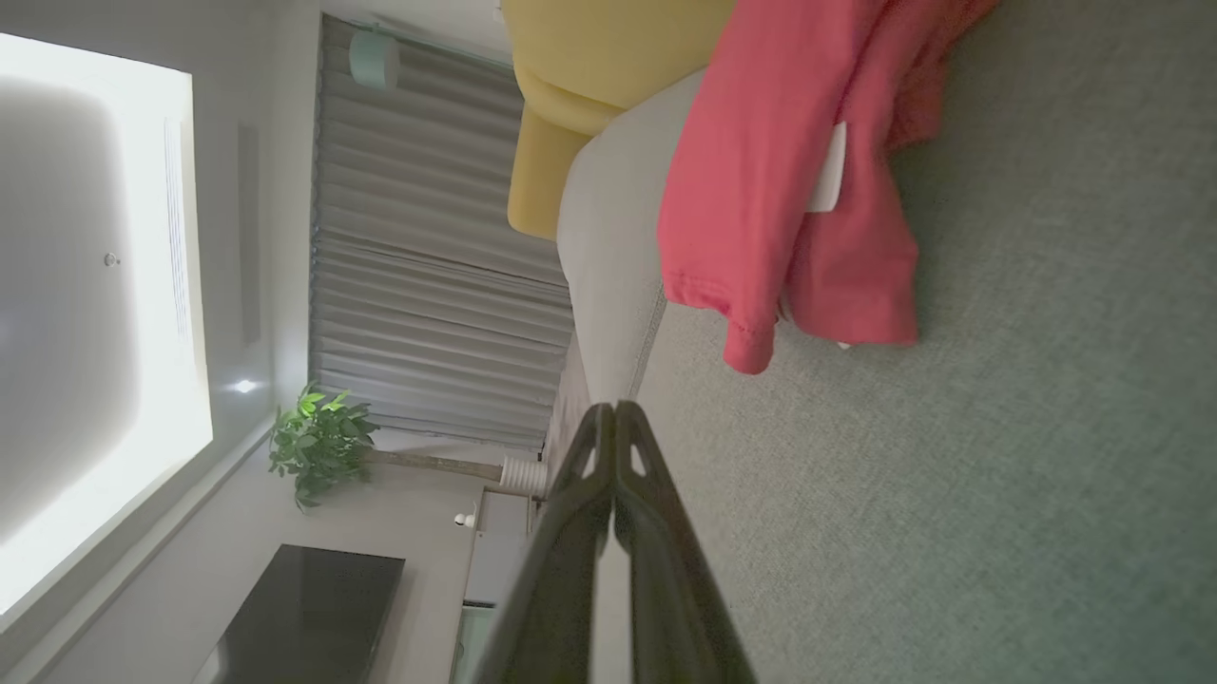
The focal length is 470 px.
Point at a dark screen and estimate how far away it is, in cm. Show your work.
Location: (304, 618)
Edges: (237, 612), (382, 630)
Size in the image = sqrt((382 - 237)^2 + (630 - 612)^2) = 146 px
Real size ≈ 72.8 cm
Depth = focal length * real size / size in the image = 470 * 72.8 / 146 = 234.4 cm
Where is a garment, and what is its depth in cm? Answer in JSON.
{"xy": [789, 190], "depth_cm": 14.7}
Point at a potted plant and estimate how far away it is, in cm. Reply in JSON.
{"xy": [319, 442], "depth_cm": 309.6}
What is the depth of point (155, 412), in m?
2.79
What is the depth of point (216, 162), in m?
2.65
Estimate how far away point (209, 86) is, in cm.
242.8
